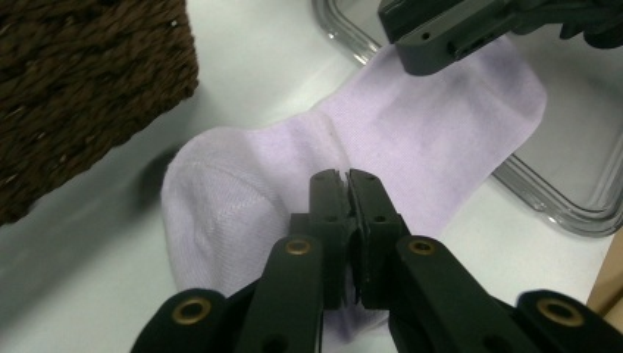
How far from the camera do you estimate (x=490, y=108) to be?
5.90 inches

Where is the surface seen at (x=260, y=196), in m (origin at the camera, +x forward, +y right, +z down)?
(0.100, -0.016, 0.006)

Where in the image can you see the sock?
(309, 169)

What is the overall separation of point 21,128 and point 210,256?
66 millimetres

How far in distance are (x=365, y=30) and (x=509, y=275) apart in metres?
0.14

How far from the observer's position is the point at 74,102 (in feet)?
0.32

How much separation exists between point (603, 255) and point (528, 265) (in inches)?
1.67

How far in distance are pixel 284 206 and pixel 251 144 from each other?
0.03 meters

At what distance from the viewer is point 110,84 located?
10.4cm

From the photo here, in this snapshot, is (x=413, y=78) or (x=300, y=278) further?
(x=413, y=78)

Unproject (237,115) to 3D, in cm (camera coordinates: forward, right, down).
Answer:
(14.4, -3.4, -2.8)

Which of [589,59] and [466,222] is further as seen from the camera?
[589,59]

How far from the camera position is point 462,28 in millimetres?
118

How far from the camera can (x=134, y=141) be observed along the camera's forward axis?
131 millimetres

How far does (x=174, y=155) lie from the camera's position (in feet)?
0.43

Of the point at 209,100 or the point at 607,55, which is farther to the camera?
the point at 607,55

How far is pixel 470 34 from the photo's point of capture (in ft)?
0.40

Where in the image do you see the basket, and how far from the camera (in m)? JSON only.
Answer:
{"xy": [81, 81], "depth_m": 0.097}

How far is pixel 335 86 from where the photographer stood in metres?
0.16
